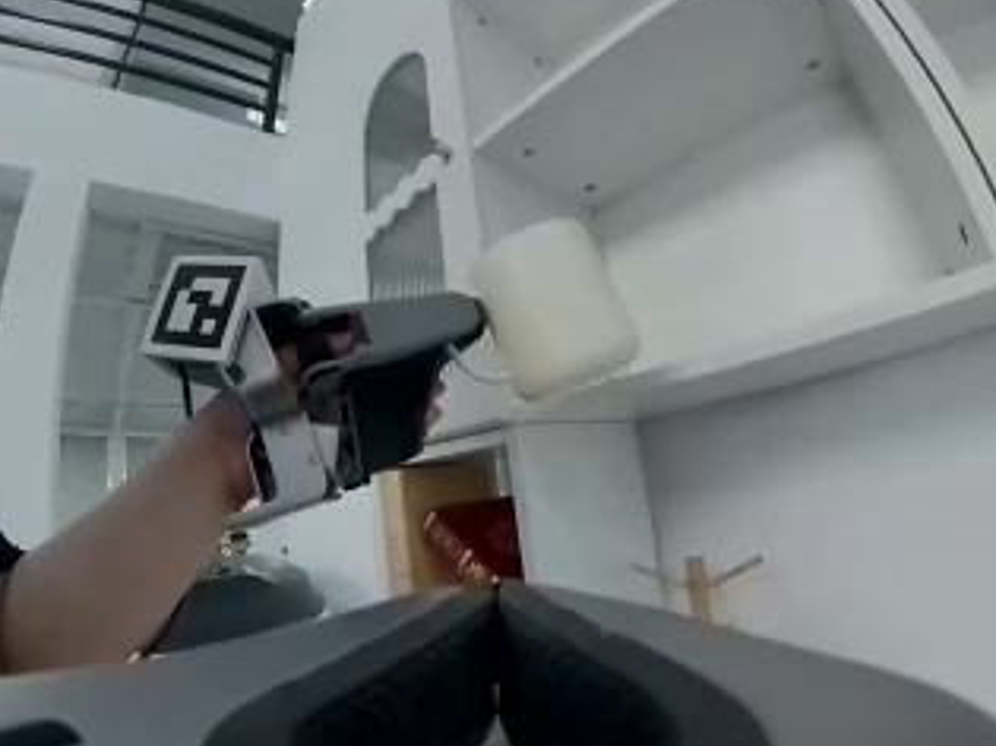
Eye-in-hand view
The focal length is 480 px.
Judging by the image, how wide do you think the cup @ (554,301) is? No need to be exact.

0.08 meters

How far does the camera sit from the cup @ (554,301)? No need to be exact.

0.28 meters

